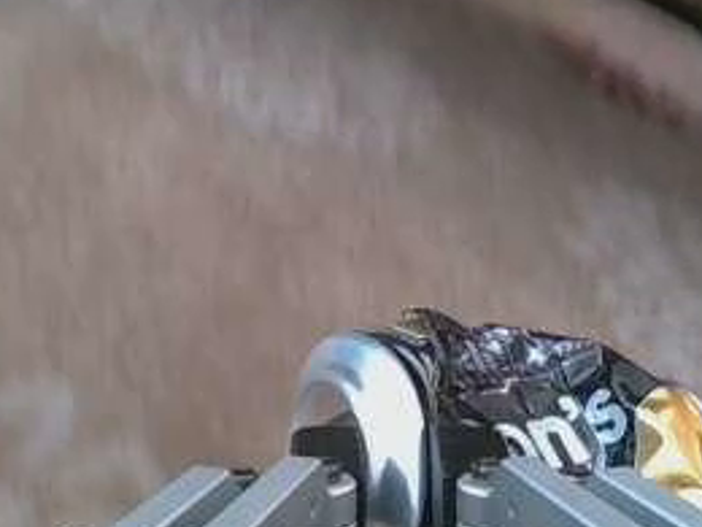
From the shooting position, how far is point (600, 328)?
2.109 feet

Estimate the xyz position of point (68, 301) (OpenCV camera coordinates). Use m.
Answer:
(-0.112, 0.015, 0.422)

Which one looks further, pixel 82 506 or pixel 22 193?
pixel 22 193

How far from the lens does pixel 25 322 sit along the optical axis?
399 millimetres

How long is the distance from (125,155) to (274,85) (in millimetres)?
190

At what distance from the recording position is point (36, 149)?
1.634 feet

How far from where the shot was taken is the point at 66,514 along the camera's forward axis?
1.107 ft

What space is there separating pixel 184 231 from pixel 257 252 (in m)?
0.038

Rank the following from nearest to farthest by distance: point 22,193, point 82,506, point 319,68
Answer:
point 82,506 → point 22,193 → point 319,68

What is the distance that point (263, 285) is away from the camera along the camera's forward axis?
50.0cm

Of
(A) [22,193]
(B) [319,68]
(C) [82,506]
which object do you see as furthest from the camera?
(B) [319,68]

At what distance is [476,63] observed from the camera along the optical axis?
3.195 ft

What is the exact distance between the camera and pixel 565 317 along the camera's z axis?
2.079 feet

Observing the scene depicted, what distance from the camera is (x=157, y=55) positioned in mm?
647

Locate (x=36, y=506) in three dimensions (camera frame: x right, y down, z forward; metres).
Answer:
(-0.099, 0.076, 0.335)

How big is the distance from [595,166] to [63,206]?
55.0 centimetres

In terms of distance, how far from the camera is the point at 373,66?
0.828m

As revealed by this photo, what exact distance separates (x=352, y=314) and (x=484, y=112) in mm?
401

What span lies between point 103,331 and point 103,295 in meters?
0.024

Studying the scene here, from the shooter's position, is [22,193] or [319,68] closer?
[22,193]

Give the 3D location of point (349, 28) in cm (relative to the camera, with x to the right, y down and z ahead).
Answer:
(-0.1, -19.7, 87.5)

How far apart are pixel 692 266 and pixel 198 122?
1.368 ft
